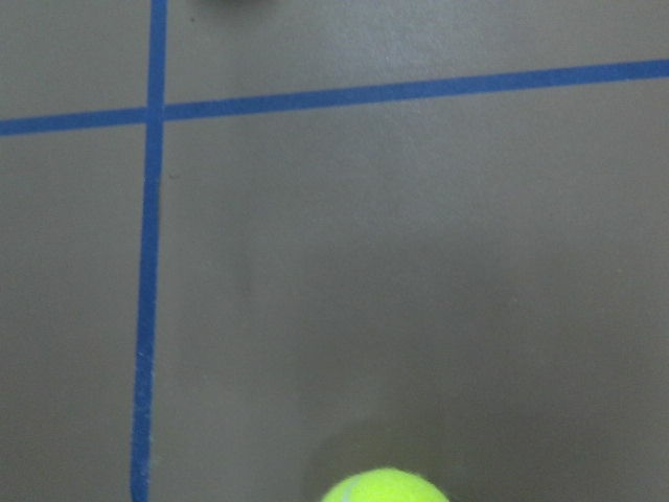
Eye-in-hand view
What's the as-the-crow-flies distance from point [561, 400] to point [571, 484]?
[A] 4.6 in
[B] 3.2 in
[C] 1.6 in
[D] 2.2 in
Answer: [C] 1.6 in
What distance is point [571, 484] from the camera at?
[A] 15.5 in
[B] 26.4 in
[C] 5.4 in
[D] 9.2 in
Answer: [D] 9.2 in
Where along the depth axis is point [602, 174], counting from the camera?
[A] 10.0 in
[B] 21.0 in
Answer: [A] 10.0 in
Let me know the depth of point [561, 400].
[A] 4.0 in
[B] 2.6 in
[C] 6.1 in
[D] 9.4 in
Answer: [D] 9.4 in
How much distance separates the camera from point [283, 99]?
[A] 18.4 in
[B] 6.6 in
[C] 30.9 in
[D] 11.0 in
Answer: [D] 11.0 in
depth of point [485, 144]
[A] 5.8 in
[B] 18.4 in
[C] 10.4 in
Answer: [C] 10.4 in
